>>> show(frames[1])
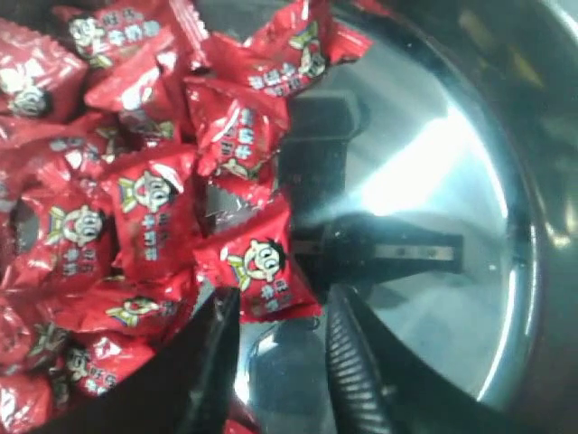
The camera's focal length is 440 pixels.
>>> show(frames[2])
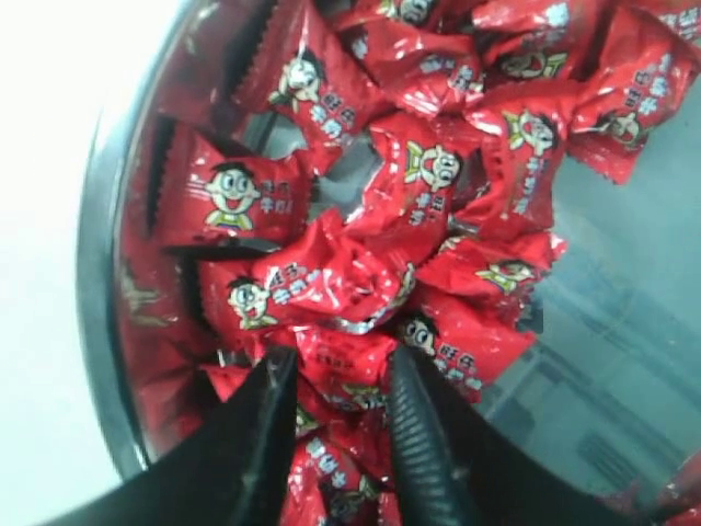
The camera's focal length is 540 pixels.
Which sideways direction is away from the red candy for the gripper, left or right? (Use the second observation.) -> left
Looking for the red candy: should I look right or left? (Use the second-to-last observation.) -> left
